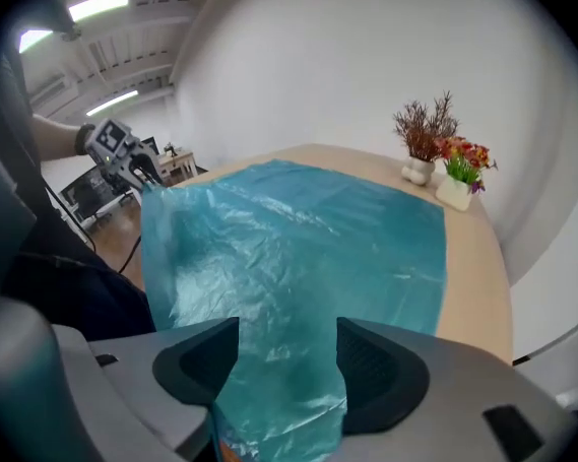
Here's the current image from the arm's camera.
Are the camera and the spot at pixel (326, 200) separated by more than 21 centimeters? yes
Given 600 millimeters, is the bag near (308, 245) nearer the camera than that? yes
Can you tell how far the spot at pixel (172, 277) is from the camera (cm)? 19.0 centimeters
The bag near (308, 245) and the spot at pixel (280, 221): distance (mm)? 78 millimeters
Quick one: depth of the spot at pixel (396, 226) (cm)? 24.3 centimeters
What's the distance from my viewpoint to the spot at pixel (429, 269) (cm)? 16.4 centimeters
